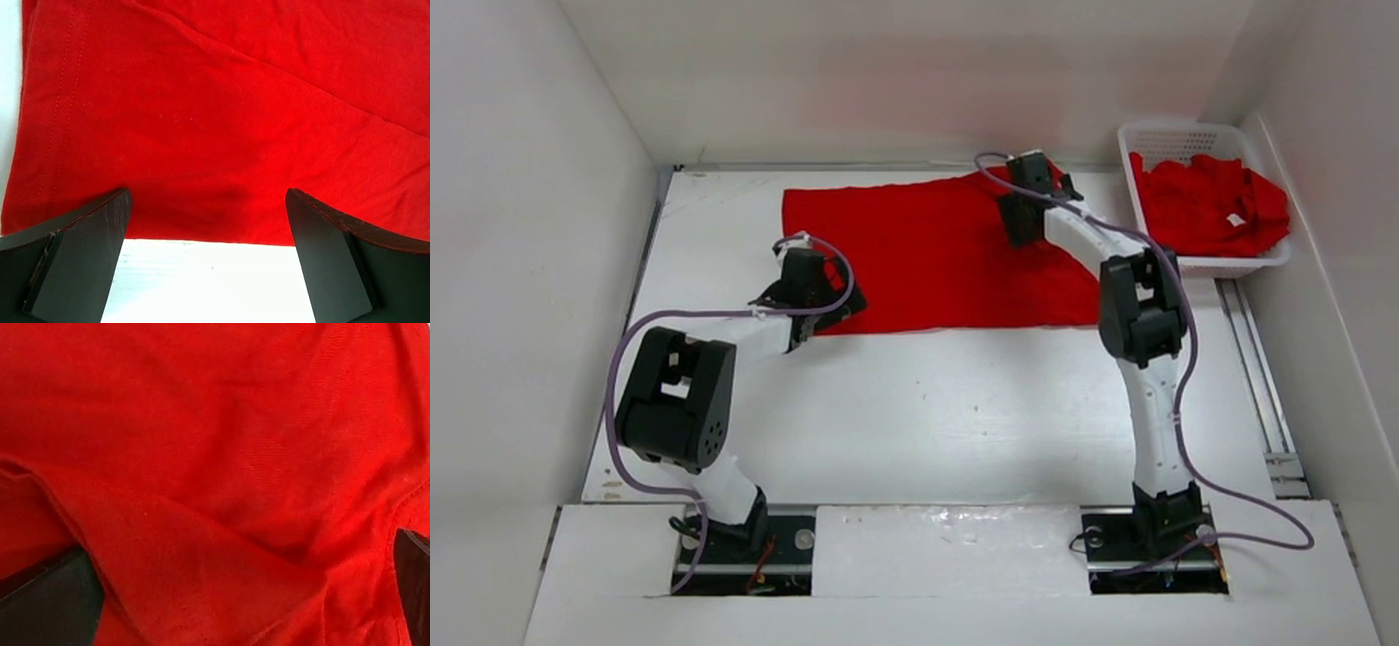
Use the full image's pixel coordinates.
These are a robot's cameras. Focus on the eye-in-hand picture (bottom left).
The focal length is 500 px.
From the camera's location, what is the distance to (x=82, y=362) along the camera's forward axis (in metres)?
0.14

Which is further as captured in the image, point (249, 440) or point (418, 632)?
point (249, 440)

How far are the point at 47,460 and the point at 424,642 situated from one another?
4.40 inches

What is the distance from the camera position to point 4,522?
0.471 ft

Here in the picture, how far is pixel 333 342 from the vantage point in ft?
0.55

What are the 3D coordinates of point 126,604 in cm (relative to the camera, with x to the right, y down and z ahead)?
(-2.6, 3.6, 15.2)

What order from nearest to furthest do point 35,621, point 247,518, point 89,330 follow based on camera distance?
point 35,621, point 89,330, point 247,518

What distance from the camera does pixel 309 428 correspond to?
16.9 centimetres

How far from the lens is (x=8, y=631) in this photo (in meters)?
0.10

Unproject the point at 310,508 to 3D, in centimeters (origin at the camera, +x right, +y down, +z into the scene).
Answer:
(3.4, 0.8, 17.4)

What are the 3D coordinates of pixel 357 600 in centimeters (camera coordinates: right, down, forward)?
(5.3, 4.3, 18.1)

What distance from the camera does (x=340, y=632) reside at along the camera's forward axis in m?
0.18

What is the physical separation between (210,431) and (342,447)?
49 mm

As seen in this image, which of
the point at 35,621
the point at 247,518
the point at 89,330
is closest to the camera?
the point at 35,621

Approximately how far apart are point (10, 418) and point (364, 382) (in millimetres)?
115

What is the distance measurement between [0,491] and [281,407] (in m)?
0.09

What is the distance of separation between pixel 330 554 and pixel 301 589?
1.8 centimetres

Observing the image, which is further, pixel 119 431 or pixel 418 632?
pixel 119 431

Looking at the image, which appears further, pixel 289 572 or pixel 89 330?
pixel 289 572

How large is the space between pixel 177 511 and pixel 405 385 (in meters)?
0.10

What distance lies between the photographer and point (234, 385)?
0.16 m

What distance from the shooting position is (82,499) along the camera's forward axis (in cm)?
14.6

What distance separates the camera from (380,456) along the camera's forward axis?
0.18m
